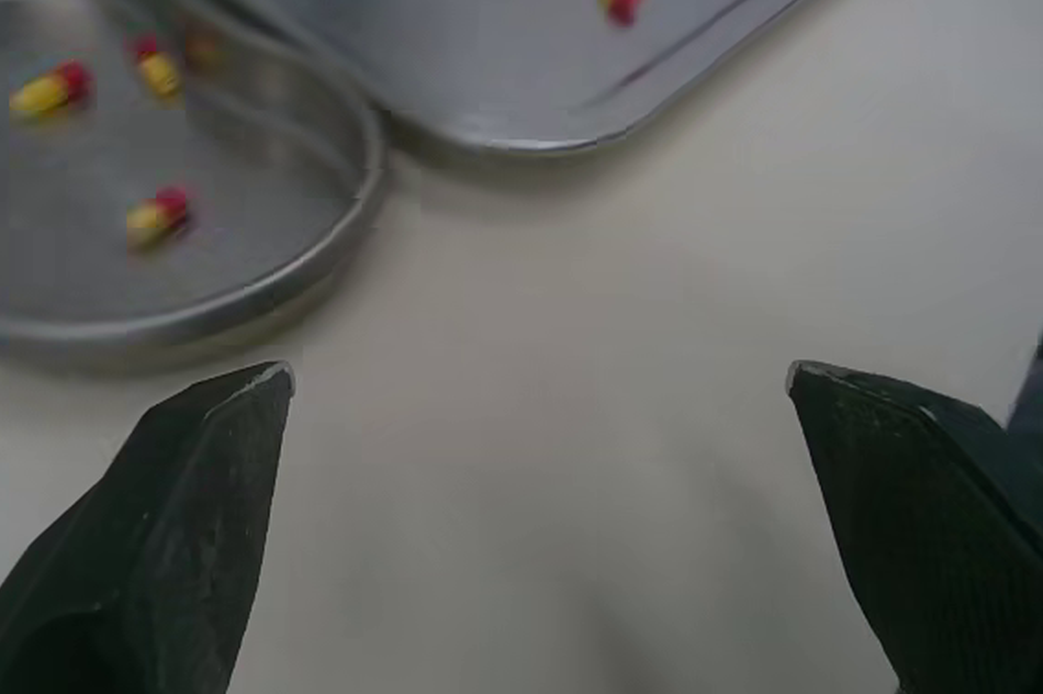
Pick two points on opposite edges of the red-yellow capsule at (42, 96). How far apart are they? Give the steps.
Physical size ≈ 2.3 cm
Edge pixels: (14, 111), (89, 73)
Size in the image = √((89 - 14)² + (111 - 73)²) = 84 px
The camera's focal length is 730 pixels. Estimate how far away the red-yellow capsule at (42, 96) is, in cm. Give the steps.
Depth = focal length · physical size / size in the image = 730 · 2.3 / 84 = 20.0 cm
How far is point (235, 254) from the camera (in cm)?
18.2
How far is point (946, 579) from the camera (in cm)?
6.8
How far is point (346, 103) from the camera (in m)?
0.18
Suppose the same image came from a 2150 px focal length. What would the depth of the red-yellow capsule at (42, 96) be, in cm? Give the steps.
Depth = focal length · physical size / size in the image = 2150 · 2.3 / 84 = 58.9 cm
